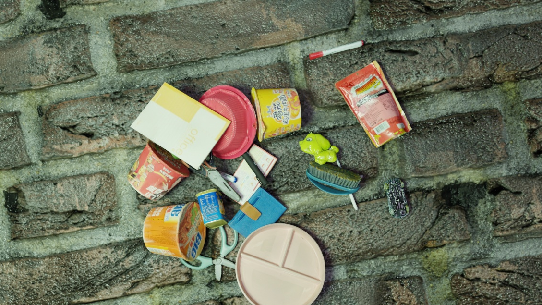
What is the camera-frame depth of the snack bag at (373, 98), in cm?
114.8
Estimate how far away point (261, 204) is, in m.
1.139
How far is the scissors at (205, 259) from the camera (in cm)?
118.8
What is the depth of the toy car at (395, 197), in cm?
115.4
